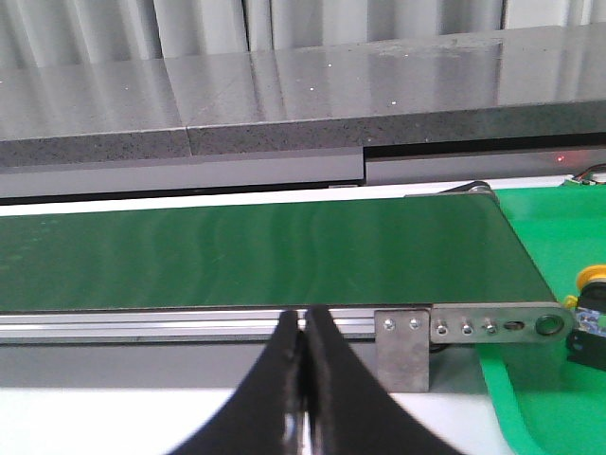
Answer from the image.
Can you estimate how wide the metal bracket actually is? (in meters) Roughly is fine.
0.03 m
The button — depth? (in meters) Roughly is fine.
0.32 m
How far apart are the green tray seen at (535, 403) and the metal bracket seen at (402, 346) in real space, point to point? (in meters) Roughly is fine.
0.09 m
